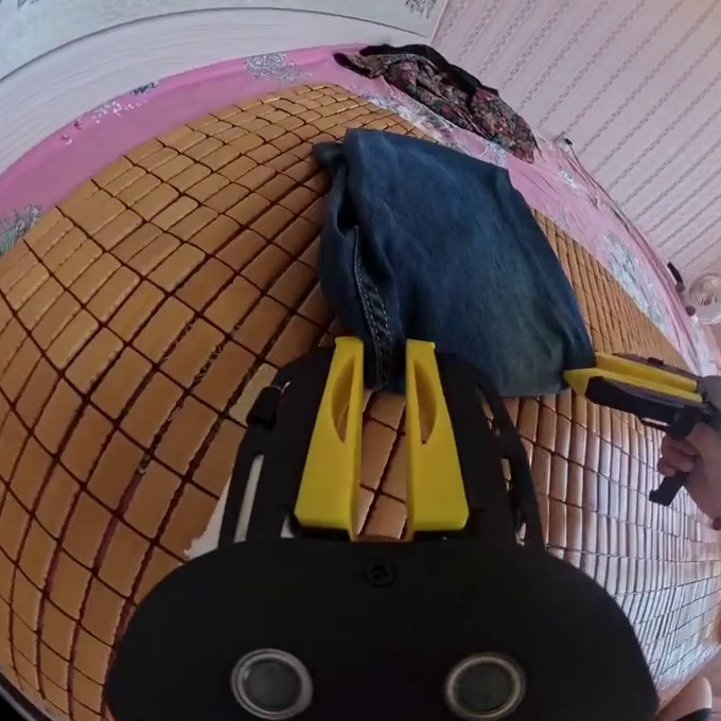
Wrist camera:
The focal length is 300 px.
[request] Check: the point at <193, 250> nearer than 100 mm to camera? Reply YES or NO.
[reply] NO
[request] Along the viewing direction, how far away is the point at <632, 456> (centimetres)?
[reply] About 22.5 cm from the camera.
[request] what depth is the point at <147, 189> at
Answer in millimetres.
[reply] I'd estimate 173 mm.
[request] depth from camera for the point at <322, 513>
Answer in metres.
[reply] Maybe 0.064 m.
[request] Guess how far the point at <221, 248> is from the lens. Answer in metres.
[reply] I'd estimate 0.174 m.
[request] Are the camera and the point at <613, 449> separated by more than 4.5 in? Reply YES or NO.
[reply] YES
